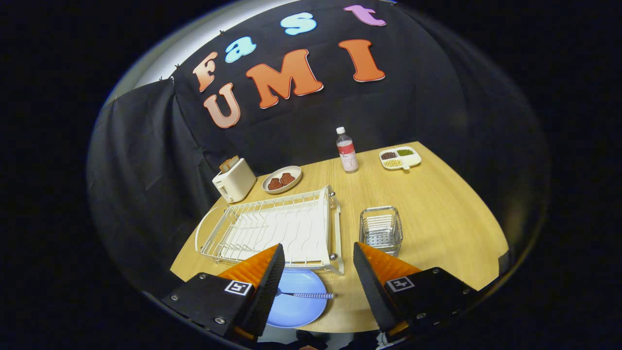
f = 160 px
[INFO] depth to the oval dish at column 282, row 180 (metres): 0.68
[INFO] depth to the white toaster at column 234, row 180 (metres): 0.65
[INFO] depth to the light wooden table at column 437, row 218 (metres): 0.28
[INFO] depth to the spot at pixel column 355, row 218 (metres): 0.39
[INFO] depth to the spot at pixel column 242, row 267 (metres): 0.09
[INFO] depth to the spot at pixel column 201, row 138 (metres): 0.89
